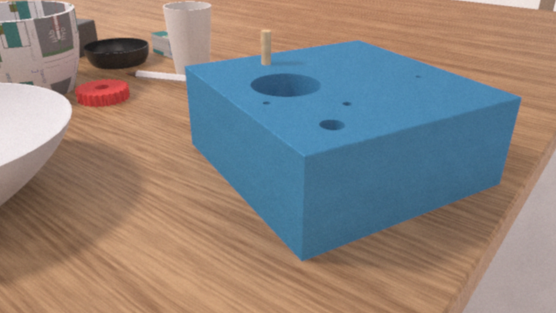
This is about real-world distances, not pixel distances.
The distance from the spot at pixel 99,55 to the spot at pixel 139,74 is 59 mm.
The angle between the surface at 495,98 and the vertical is 90°.
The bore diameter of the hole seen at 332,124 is 14 mm.
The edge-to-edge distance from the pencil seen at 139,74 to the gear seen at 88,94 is 32 mm.
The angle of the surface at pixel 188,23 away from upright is 4°.
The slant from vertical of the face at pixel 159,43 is 0°.
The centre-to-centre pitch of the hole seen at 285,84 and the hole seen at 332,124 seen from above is 67 mm.
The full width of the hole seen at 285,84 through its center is 45 mm.
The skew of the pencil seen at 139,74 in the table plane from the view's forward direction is 74°.
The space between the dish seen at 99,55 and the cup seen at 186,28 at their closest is 46 mm.
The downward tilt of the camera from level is 28°.
